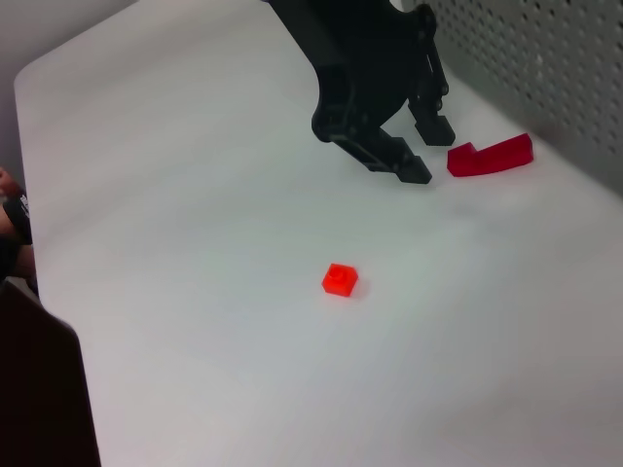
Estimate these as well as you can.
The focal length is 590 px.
To grasp the small red block at pixel (341, 279), what opening width is needed? Tell me briefly.
0.018 metres wide.

Checking: how far is the small red block at pixel (341, 279) from my camera right now? Tell me briefly.
0.343 metres.

